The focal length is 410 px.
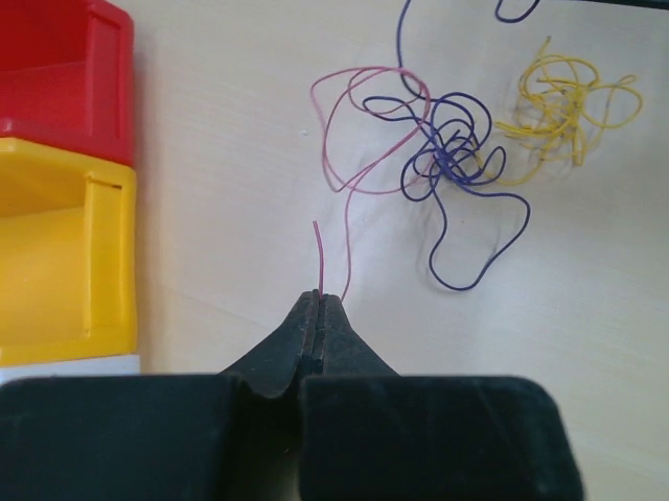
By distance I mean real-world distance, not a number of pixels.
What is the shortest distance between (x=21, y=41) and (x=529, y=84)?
14.44 inches

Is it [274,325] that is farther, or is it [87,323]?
[274,325]

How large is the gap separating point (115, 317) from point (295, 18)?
10.04 inches

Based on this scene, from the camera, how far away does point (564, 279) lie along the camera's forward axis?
0.265 metres

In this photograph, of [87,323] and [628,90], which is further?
[628,90]

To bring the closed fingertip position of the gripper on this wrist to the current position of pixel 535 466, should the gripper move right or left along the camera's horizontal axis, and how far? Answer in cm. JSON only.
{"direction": "right", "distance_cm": 2.0}

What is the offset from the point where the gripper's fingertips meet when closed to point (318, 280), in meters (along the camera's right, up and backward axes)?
(-0.007, 0.000, -0.123)

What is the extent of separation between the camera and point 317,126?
0.296 metres

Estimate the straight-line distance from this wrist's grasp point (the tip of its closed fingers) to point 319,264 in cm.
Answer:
12.6

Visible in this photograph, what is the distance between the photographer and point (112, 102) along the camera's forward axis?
0.268 metres

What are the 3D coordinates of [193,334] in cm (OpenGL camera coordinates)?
(-9.4, -5.1, -26.8)

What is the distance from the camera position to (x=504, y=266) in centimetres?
26.9

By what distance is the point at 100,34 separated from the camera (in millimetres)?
274

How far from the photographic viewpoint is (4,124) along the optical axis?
0.217 m

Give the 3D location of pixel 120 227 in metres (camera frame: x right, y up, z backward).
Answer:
(-0.134, 0.018, -0.251)

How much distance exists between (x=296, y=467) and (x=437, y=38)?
0.325 meters

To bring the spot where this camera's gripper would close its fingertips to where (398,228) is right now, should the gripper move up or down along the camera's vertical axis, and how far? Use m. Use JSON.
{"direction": "up", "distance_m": 0.035}

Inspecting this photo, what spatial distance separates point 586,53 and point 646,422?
0.842ft

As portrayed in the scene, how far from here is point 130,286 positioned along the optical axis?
24.7 centimetres

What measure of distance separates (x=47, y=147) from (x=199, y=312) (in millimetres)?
130

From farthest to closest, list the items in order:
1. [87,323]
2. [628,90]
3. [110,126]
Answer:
[628,90]
[110,126]
[87,323]

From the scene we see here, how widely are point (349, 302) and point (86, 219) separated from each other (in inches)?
6.62

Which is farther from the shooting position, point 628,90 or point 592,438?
point 628,90

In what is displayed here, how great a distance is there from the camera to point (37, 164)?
22.8 cm

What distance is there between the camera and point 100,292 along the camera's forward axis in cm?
23.3

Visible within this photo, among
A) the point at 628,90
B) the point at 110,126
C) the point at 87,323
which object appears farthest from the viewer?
the point at 628,90

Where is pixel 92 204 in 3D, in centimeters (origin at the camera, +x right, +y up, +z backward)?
(-14.7, 3.1, -24.3)
